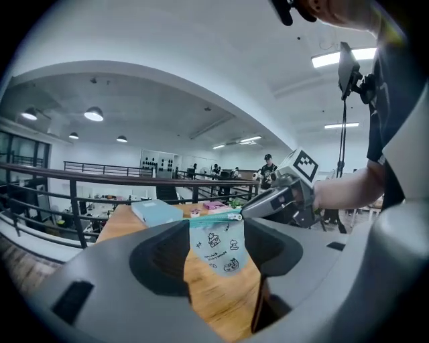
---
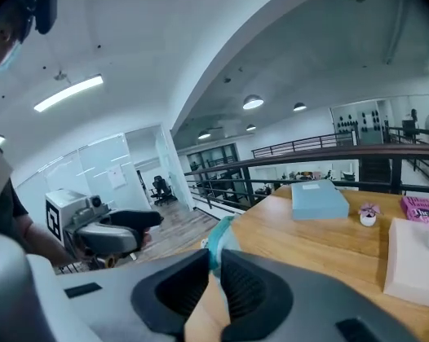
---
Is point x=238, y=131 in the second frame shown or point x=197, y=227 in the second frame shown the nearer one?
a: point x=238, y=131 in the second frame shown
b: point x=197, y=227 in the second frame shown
b
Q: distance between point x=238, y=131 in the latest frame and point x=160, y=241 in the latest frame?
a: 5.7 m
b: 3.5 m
a
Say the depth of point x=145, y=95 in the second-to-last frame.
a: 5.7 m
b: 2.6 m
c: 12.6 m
b
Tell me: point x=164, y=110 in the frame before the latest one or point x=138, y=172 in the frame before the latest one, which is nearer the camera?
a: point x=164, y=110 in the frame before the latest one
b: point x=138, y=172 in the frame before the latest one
a
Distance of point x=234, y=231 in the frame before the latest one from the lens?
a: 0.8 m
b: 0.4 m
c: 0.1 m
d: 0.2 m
d
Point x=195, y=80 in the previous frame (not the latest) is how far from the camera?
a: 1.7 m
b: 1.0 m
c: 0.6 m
b
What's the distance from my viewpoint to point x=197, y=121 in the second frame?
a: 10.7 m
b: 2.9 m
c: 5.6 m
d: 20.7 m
c
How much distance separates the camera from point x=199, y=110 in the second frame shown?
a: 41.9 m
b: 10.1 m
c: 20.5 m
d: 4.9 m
d
